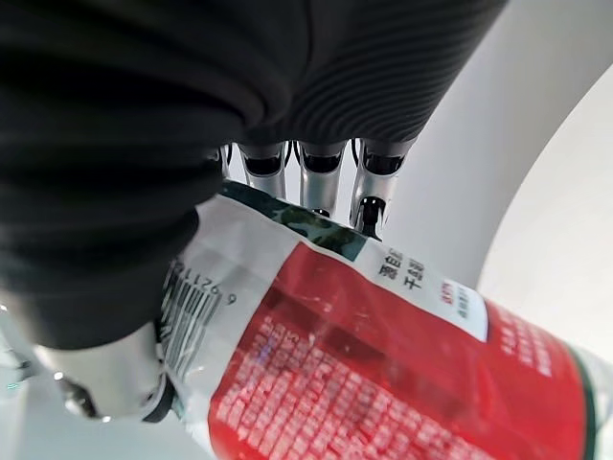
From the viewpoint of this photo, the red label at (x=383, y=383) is 66 millimeters away.
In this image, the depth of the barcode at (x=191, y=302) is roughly 74 millimeters.
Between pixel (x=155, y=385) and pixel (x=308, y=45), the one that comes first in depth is pixel (x=308, y=45).
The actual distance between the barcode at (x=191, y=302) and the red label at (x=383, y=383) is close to 51 millimeters.
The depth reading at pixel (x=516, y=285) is 369 millimeters.
